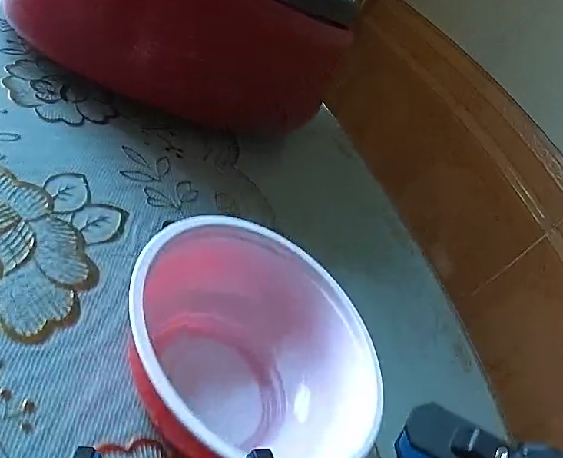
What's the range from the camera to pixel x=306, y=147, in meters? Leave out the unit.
0.476

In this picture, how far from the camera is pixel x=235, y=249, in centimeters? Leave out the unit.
21.2

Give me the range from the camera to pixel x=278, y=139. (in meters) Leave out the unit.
0.449

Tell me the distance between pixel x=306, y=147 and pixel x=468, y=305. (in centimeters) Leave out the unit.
79.9

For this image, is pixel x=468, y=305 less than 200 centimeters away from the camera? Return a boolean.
true

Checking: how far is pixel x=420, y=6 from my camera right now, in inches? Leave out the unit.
49.7

